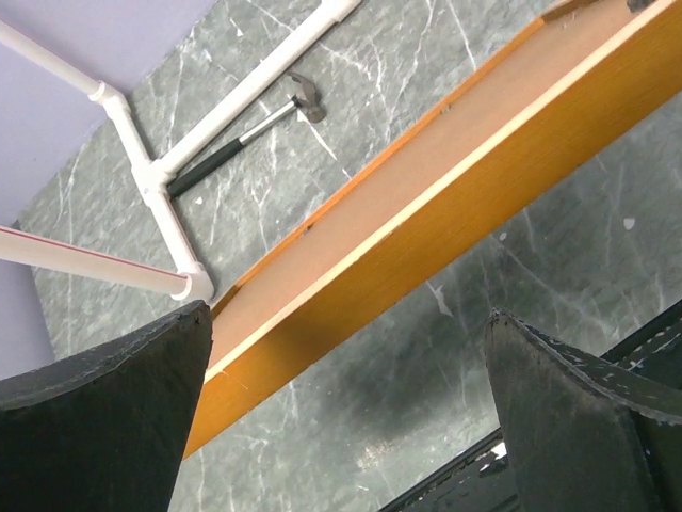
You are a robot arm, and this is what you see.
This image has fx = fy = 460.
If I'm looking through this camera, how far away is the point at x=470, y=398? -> ~0.409 m
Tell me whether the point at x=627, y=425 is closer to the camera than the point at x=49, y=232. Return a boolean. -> true
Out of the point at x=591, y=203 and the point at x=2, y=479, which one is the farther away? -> the point at x=591, y=203
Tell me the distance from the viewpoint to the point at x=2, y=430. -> ~0.066 m
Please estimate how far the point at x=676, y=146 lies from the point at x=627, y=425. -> ~0.414 m
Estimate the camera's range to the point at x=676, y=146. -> ~0.377 m
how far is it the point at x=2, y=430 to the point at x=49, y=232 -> ~0.822 m
